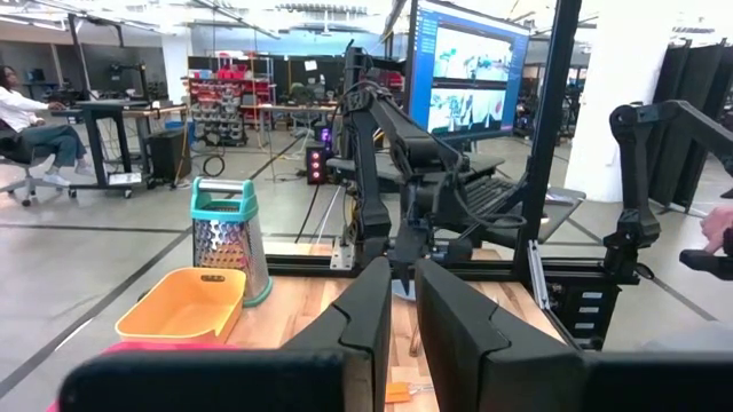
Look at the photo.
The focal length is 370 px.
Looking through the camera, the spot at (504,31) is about 101.6 centimeters away.
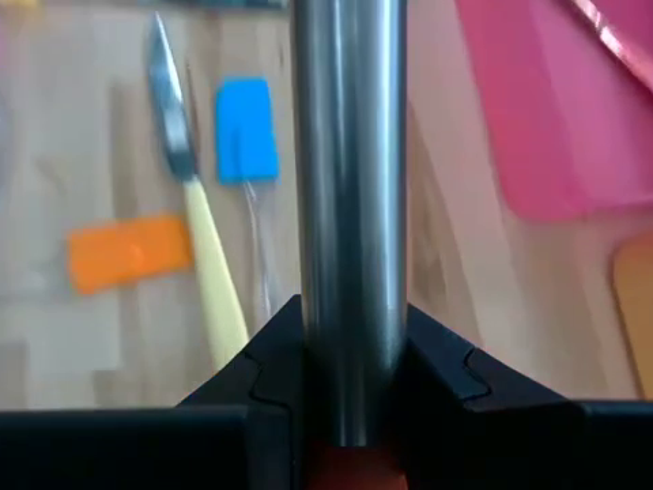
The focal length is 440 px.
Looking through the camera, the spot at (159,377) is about 21.5 centimeters away.
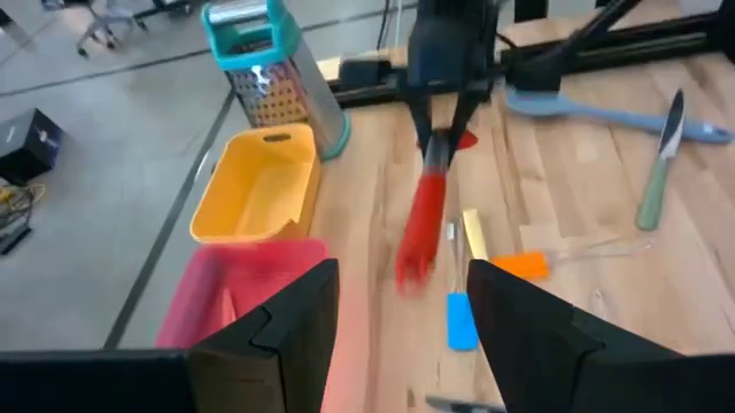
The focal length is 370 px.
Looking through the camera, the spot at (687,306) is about 35.3 centimeters away.
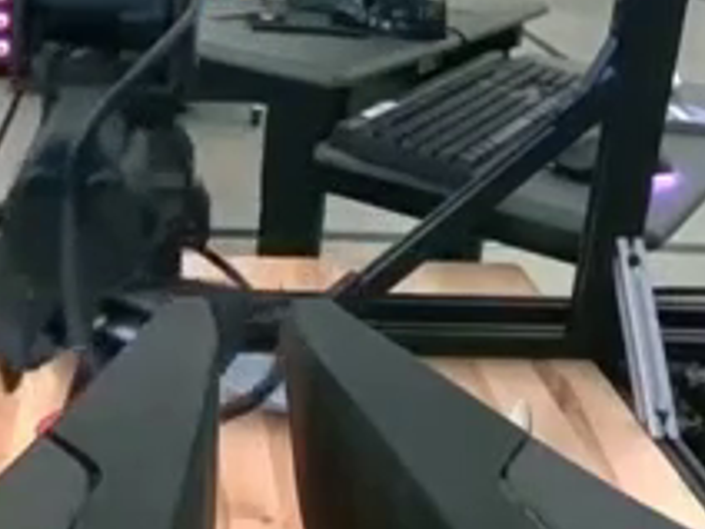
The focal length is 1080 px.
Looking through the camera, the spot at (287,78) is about 103.5 centimeters away.
